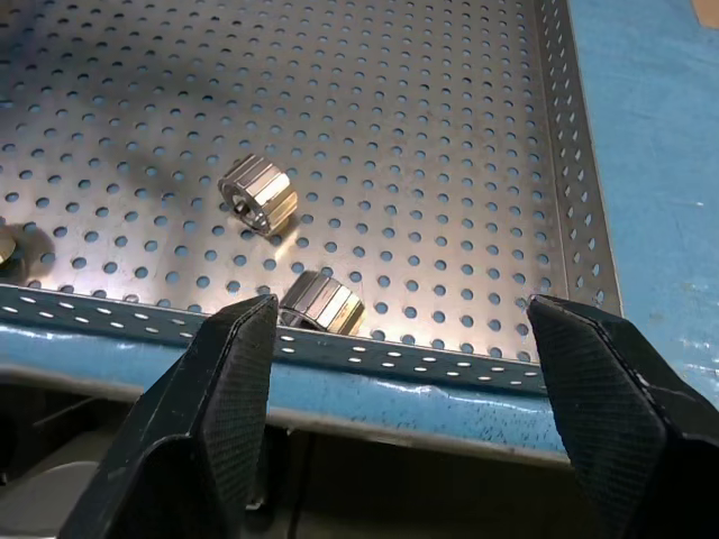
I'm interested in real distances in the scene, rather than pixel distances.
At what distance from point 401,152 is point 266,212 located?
0.102 metres

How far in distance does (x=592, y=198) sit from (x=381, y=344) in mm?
147

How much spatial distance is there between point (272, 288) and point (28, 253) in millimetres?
116

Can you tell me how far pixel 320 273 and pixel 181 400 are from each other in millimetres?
144

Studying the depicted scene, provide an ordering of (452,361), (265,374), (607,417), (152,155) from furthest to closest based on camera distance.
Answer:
(152,155) > (452,361) > (265,374) > (607,417)

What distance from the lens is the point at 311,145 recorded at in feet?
0.843

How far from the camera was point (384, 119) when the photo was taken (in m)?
0.273

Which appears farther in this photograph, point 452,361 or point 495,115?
point 495,115

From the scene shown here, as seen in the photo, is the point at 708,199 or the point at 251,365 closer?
the point at 251,365

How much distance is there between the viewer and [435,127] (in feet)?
0.903

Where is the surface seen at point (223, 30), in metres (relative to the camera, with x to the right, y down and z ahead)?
(-0.087, -0.160, 0.289)

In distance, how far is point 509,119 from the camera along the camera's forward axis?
288 mm

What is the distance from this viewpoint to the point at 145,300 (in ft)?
0.664

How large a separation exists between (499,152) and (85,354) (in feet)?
0.816

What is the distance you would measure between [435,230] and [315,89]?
0.121 metres

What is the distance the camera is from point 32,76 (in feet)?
0.828

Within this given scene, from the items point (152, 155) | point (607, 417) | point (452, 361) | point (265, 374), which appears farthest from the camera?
point (152, 155)

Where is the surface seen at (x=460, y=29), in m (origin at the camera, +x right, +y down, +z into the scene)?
(0.079, -0.179, 0.321)

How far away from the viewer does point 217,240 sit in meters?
0.222

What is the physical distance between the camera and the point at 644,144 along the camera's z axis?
0.285 meters

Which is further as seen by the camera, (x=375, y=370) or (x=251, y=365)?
(x=375, y=370)

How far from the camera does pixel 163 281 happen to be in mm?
208

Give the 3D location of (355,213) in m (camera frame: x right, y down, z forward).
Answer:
(0.001, -0.031, 0.240)
